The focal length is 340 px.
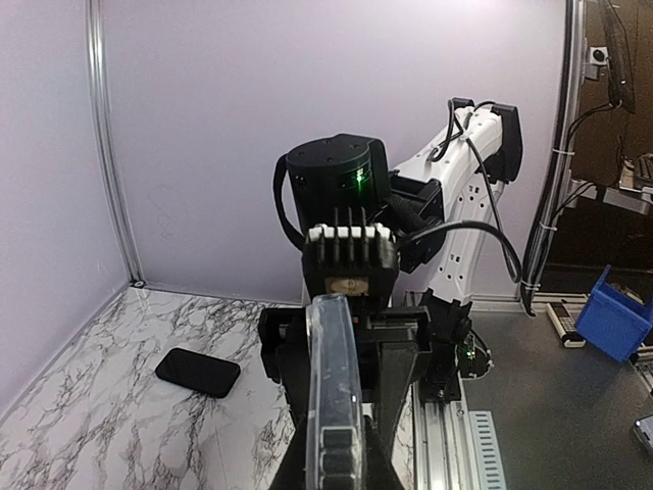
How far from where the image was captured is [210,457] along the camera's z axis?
16.10 inches

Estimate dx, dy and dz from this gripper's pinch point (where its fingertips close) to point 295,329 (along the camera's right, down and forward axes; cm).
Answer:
(-2.2, -0.9, 9.9)

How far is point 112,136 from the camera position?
70.6 centimetres

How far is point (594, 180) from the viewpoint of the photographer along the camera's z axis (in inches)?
22.30

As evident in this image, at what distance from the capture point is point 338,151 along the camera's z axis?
22.5 centimetres

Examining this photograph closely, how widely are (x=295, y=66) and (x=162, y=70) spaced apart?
1.007 ft

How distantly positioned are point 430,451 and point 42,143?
90.8 centimetres

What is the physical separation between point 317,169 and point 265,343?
0.11 m

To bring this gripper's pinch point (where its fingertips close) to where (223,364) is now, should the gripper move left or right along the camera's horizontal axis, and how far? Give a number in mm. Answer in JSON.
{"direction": "left", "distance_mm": 192}

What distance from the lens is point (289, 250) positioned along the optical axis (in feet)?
2.55

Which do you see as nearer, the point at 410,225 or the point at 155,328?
the point at 410,225

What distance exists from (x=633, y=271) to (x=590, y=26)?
9.640 ft

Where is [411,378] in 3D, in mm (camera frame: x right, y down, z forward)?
(42, 67, 173)

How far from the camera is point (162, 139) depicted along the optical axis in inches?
27.40

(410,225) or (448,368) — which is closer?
(410,225)

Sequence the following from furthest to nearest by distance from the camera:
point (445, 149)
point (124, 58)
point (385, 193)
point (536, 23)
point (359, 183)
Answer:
1. point (124, 58)
2. point (536, 23)
3. point (445, 149)
4. point (385, 193)
5. point (359, 183)

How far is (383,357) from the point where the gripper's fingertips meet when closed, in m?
0.08

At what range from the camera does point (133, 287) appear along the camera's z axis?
0.80 meters

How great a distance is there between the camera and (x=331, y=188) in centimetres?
21.1

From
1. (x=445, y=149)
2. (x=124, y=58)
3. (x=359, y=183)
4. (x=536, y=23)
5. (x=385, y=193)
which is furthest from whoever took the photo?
(x=124, y=58)

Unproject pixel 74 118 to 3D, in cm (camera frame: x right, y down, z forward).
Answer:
(-59.2, -30.5, 59.7)

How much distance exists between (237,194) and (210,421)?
472mm

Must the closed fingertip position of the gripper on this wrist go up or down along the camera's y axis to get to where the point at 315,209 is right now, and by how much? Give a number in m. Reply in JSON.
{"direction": "up", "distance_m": 0.080}

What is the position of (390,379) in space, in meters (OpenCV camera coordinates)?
(0.030, 0.066, 0.169)

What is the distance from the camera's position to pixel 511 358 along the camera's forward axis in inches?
22.75

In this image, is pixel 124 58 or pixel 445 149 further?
pixel 124 58

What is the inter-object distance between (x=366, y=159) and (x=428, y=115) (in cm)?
46.2
